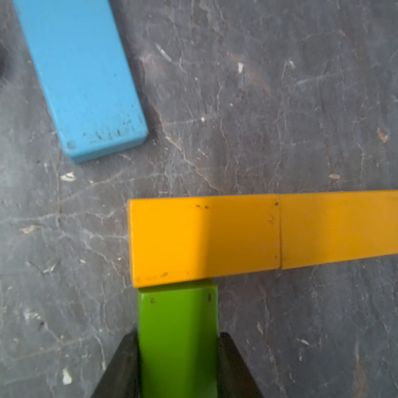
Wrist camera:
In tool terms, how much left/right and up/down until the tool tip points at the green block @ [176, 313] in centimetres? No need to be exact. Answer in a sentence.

The end effector points straight at the green block @ [176, 313] after shifting 0 cm left and 2 cm up.

